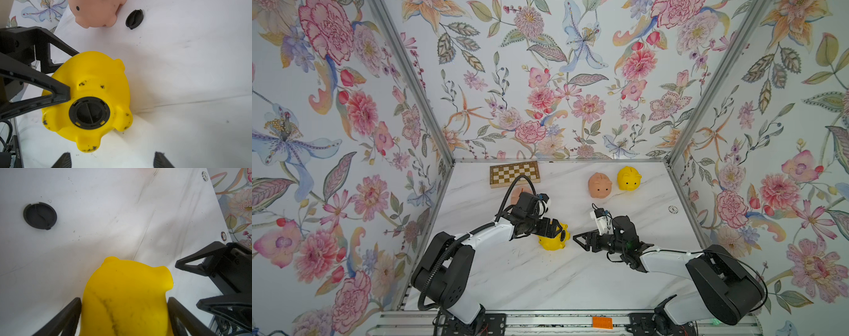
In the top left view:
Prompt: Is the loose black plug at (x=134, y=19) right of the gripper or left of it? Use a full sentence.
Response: Relative to my fingers, the loose black plug at (x=134, y=19) is on my right.

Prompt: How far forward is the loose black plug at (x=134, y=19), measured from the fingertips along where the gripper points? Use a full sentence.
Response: For the fingertips to be even with the loose black plug at (x=134, y=19), the arm must advance 8.0 in.

